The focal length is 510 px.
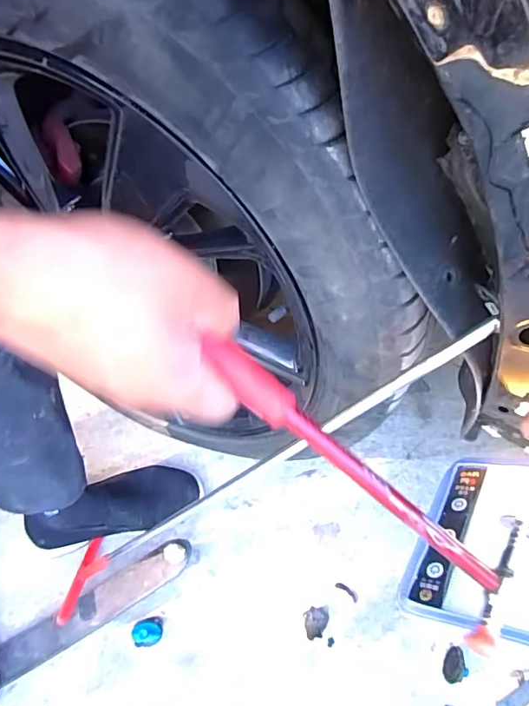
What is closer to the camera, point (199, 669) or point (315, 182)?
point (315, 182)

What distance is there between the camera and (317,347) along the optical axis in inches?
19.18

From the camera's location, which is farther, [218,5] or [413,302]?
[413,302]

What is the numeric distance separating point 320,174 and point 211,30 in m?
0.112

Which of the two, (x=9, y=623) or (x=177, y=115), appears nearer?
(x=177, y=115)

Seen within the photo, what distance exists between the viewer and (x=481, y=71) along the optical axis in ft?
0.822

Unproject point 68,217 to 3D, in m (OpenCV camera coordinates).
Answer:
(-0.074, -0.051, 0.194)

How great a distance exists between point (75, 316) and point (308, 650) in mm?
680

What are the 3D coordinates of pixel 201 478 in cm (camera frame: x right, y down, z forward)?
(-10.2, 20.5, 83.3)

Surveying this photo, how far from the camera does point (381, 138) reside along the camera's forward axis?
339 mm

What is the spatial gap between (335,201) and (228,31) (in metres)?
0.127

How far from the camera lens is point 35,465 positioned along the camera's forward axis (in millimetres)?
605

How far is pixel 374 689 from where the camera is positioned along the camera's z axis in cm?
68.9

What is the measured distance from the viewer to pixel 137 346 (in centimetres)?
20.7

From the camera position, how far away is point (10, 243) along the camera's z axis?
0.181 meters

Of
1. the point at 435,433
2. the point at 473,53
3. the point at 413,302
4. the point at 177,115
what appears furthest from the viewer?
the point at 435,433

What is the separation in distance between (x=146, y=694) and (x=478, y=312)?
64.7cm

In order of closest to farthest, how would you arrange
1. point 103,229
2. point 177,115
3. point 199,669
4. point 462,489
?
point 103,229 → point 177,115 → point 462,489 → point 199,669

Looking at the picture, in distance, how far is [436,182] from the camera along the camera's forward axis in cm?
37.5

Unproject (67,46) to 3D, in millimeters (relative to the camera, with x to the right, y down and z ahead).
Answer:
(-136, -212, 358)

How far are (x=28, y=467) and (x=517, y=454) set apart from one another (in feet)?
2.390

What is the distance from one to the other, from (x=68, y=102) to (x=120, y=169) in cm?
20.3

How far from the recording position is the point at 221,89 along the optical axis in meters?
0.337
